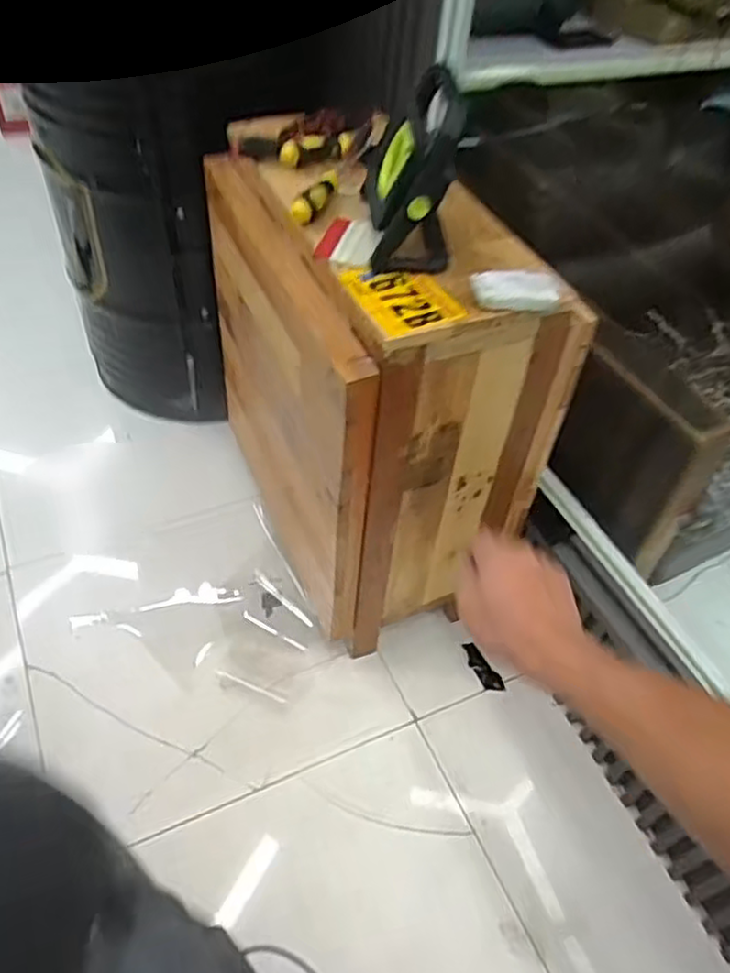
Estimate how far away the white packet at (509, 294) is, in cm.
85.3
